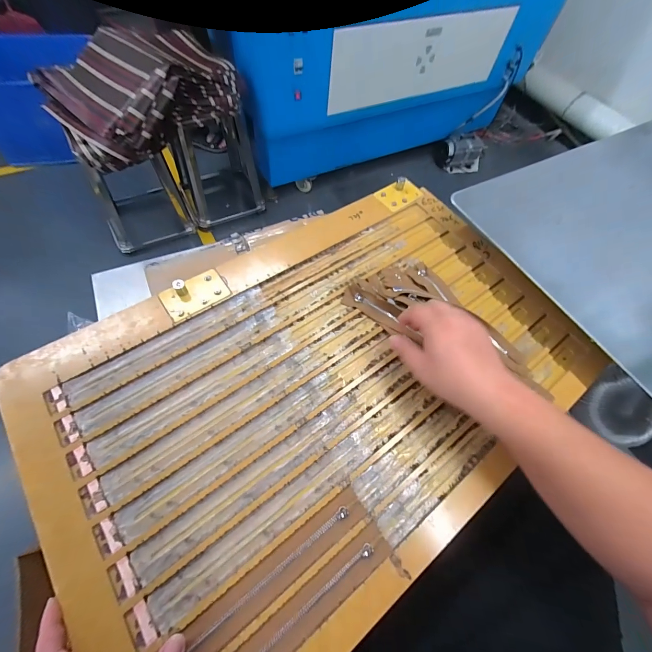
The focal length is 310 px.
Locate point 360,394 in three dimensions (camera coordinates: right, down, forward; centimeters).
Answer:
(4.4, 8.7, 39.7)

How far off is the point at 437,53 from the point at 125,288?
5.158ft

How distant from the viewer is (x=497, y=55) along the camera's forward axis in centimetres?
149.3

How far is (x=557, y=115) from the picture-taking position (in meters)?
2.02

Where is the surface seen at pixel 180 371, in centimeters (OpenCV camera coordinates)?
(-18.3, 5.7, 38.9)

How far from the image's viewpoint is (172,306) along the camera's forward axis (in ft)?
1.40

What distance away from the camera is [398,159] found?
1.83 metres

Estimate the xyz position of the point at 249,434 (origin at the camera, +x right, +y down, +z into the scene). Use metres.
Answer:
(-0.089, 0.127, 0.362)

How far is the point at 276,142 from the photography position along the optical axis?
134.8cm

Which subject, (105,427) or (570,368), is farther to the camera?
(570,368)

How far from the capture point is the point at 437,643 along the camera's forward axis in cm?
34.7

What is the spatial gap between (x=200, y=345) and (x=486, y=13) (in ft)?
5.95

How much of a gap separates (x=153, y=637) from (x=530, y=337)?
0.55 meters

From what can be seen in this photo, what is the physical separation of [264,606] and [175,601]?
82mm

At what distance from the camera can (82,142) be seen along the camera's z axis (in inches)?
39.51

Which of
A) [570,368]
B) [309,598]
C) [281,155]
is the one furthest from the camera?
[281,155]

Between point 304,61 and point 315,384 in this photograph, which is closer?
point 315,384

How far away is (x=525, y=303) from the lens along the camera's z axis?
482mm

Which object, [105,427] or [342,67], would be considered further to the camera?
[342,67]

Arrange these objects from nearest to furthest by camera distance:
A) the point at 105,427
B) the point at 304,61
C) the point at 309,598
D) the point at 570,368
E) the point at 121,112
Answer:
the point at 309,598 → the point at 105,427 → the point at 570,368 → the point at 121,112 → the point at 304,61

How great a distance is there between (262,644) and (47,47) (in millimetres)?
2184

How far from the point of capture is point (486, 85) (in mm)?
1609

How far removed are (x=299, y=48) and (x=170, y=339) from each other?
3.859 ft
